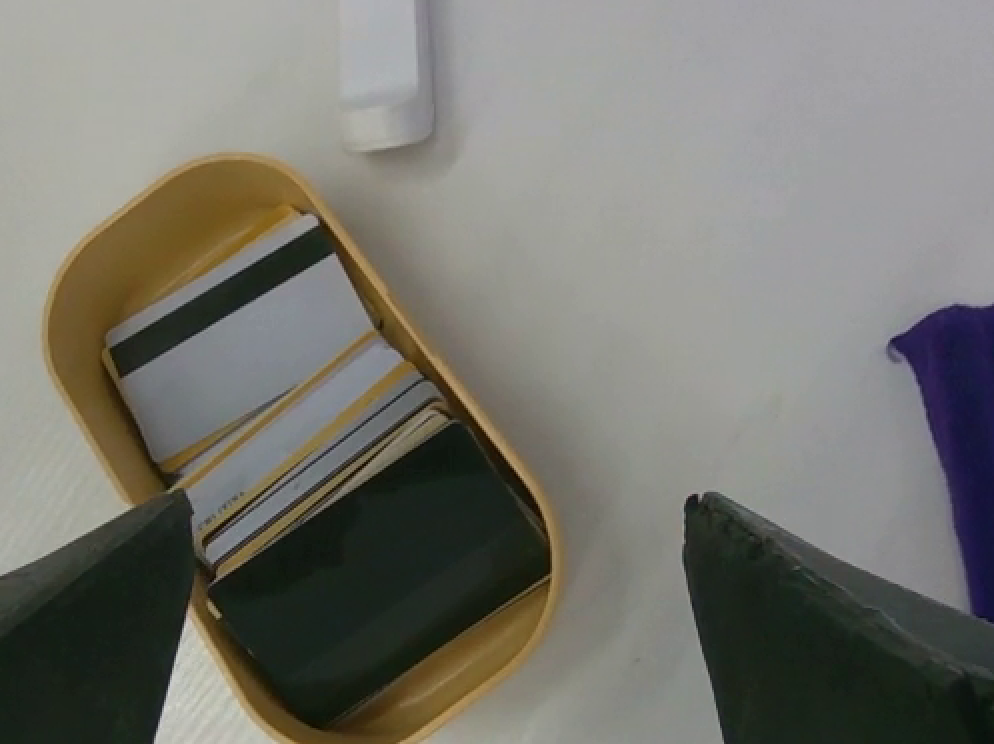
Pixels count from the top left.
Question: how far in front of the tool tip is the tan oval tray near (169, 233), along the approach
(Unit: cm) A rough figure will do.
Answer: Roughly 15 centimetres.

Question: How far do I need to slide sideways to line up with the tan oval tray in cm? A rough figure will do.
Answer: Left 9 centimetres.

